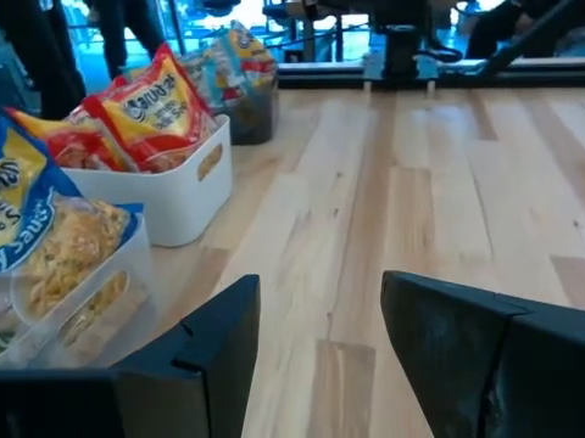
please estimate depth for the spot at pixel (272, 341)
(in millimeters) Digits only. Answer: 269
quick check: the spot at pixel (488, 234) or the spot at pixel (419, 93) closer to cam? Answer: spot at pixel (488, 234)
camera distance: the spot at pixel (45, 366) less than the spot at pixel (557, 234)? Answer: Yes
What's the camera depth reading for the spot at pixel (352, 90)? (in millimeters) Digits only. Answer: 727
The spot at pixel (166, 181) is how far from the camera? (in millimeters) Digits only. Answer: 319
What's the as-the-crow-flies distance from the spot at pixel (352, 90) to the spot at pixel (45, 366)? (in millimeters) Digits only. Answer: 655
Measure the straight-line distance from the spot at pixel (488, 234) to the spot at pixel (272, 341). (in millimeters) Digits only. Answer: 210
